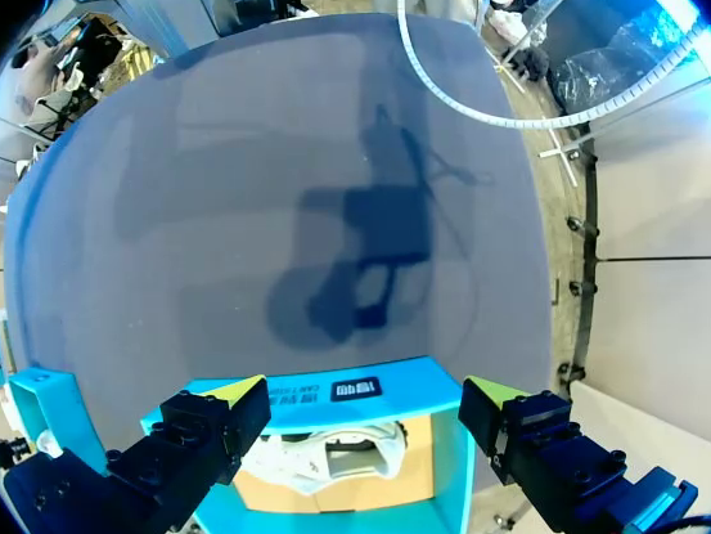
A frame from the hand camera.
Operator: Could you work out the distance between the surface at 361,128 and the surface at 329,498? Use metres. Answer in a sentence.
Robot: The real-world distance between the surface at 361,128 and the surface at 329,498 is approximately 0.604 metres.
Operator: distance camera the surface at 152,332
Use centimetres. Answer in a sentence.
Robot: The distance between the lens and the surface at 152,332 is 34.2 centimetres.
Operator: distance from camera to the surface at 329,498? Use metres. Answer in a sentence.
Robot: From where the picture was taken, the surface at 329,498 is about 0.342 metres away.
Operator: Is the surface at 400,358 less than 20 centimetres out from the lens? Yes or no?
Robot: No
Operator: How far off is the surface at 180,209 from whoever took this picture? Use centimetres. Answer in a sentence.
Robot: The surface at 180,209 is at a depth of 34.9 centimetres.
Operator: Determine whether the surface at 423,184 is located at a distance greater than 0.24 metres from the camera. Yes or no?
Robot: Yes
